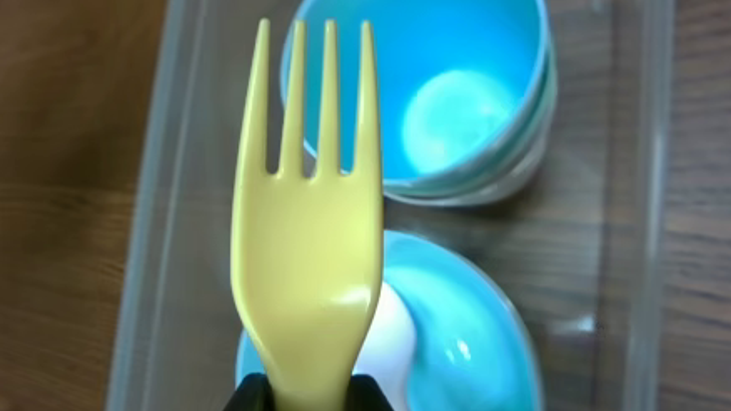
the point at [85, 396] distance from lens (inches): 13.4
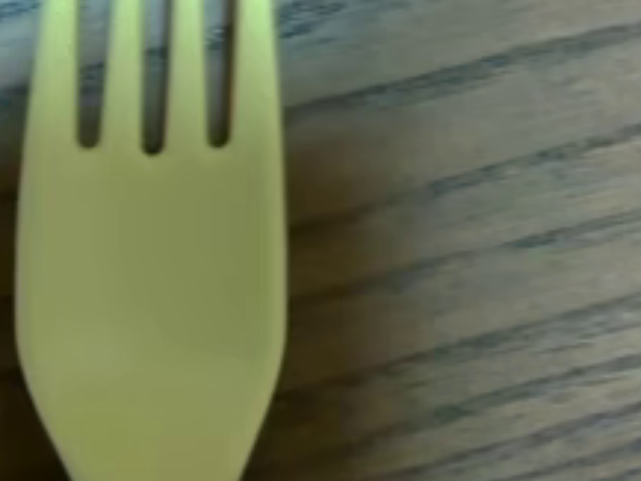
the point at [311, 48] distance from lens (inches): 3.7
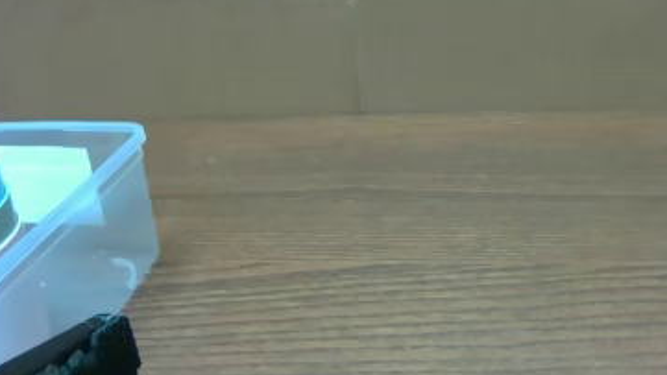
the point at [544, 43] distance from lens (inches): 22.0
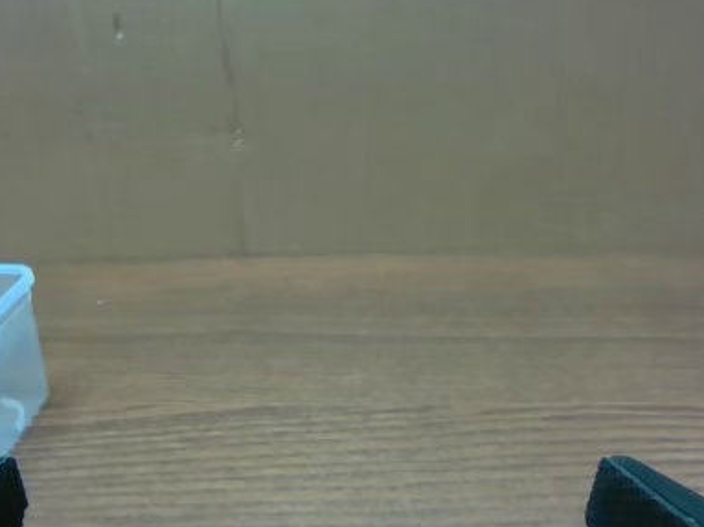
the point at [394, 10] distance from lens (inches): 21.1
